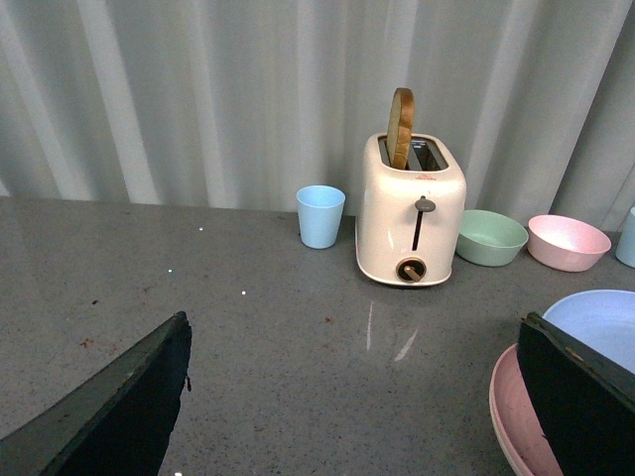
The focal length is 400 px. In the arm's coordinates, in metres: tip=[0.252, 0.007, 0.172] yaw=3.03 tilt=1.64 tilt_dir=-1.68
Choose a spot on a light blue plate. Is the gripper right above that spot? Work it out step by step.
Light blue plate: pixel (601, 317)
Spot straight below the gripper: below the picture
Offset right in the picture ≈ 0.304 m
Offset up in the picture ≈ 0.260 m
Picture right, in the arm's axes = (cos(yaw), sin(yaw)) = (cos(3.03), sin(3.03)) = (-0.994, 0.111)
Picture up, in the arm's axes = (-sin(yaw), cos(yaw)) = (-0.111, -0.994)
Move = offset right * picture right + offset up * picture up = 0.304 * (-0.994, 0.111) + 0.260 * (-0.111, -0.994) = (-0.331, -0.225) m
Goal = tip + move = (0.252, 0.007) + (-0.331, -0.225) = (-0.079, -0.218) m
Length of the move = sqrt((-0.331)^2 + (-0.225)^2) = 0.400 m
Lined up (within 0.02 m)? 0.400 >= 0.02, so no
